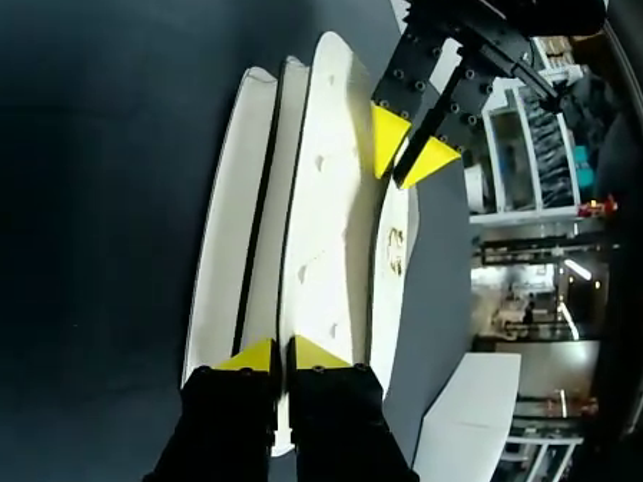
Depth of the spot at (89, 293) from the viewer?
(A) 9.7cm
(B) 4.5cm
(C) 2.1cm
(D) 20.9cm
A
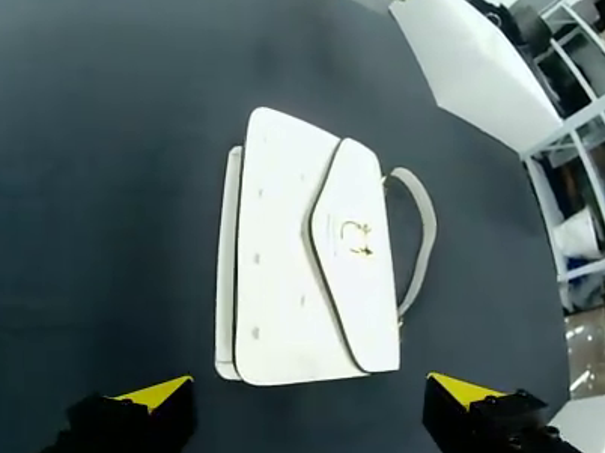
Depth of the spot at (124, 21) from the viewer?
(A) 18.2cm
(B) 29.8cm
B
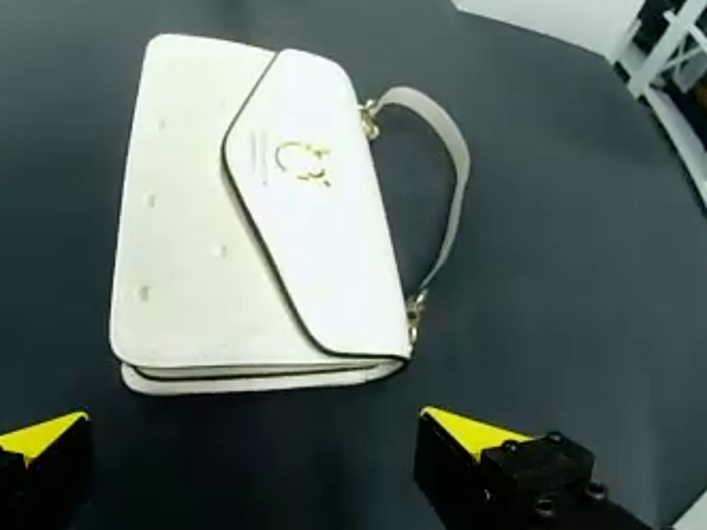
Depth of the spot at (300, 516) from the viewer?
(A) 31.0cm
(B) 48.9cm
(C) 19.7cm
C
